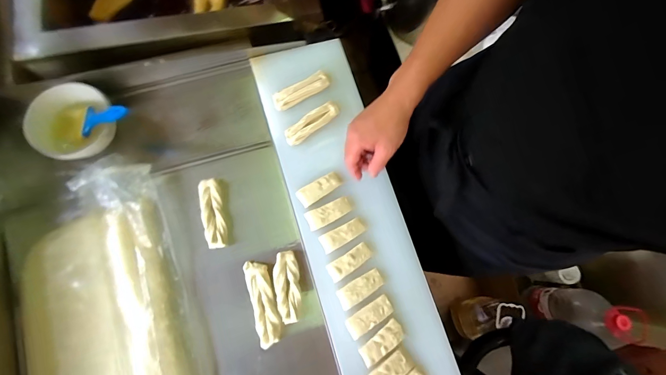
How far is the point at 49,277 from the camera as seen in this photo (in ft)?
1.69

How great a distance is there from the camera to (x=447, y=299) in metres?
1.39

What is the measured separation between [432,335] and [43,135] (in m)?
0.72

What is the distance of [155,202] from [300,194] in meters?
0.25

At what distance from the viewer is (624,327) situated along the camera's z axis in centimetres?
89.9

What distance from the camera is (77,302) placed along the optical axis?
513 mm

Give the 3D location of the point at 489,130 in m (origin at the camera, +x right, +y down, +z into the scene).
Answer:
(0.205, -0.074, 0.426)

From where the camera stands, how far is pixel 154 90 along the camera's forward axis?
0.63m

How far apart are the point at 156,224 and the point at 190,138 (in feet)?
0.59

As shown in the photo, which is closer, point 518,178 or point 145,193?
point 518,178

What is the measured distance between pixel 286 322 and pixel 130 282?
0.826 ft

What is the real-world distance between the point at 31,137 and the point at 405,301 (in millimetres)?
672

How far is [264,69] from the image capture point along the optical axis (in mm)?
651

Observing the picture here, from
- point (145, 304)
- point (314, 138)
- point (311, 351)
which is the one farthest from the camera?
point (314, 138)

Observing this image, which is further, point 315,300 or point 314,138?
point 314,138

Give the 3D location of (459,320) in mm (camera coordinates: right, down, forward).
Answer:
(535, 562, 1373)

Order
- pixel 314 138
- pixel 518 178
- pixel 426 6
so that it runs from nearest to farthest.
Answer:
pixel 518 178 < pixel 314 138 < pixel 426 6

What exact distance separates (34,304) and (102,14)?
678 mm

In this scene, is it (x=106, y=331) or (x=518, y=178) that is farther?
(x=106, y=331)

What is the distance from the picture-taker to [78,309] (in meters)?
0.51

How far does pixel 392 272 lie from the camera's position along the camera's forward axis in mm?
591

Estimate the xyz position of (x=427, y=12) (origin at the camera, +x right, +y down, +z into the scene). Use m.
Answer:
(0.343, -0.633, 1.175)

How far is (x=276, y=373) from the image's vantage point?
534mm
